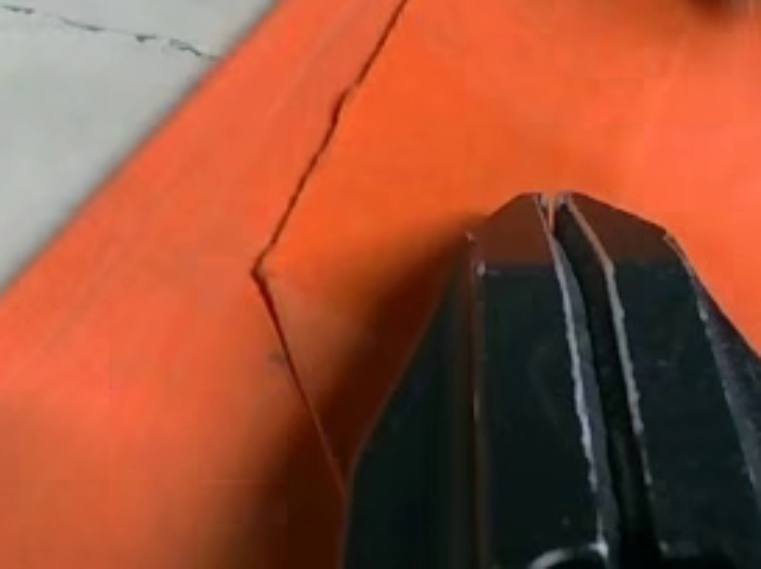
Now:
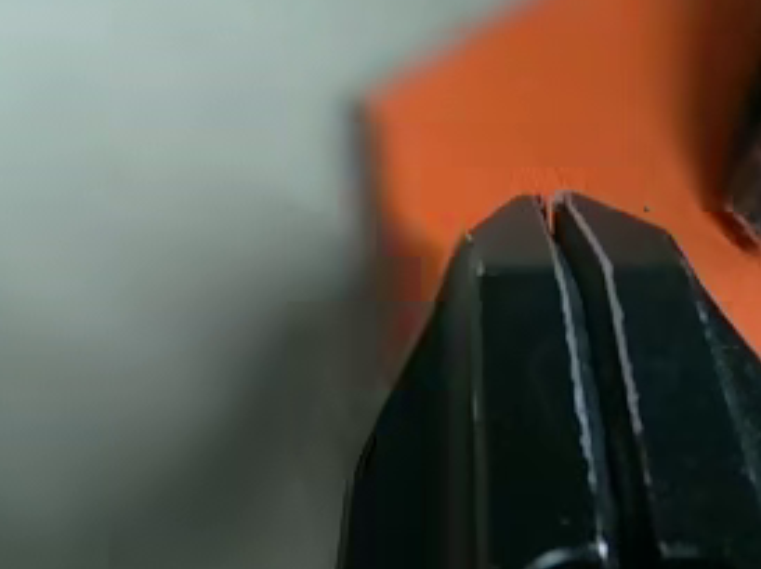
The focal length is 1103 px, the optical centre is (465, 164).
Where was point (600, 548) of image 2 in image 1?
on the gripper
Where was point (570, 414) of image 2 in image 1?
on the gripper
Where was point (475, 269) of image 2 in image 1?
on the gripper
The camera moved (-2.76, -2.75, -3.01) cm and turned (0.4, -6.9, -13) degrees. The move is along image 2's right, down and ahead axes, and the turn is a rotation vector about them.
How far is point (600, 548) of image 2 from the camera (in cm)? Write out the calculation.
Match in image 1: it moves with the camera, so can't triangulate
Estimated depth ~ 5.9 cm
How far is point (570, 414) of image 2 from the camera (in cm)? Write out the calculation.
Match in image 1: it moves with the camera, so can't triangulate
Estimated depth ~ 6.6 cm
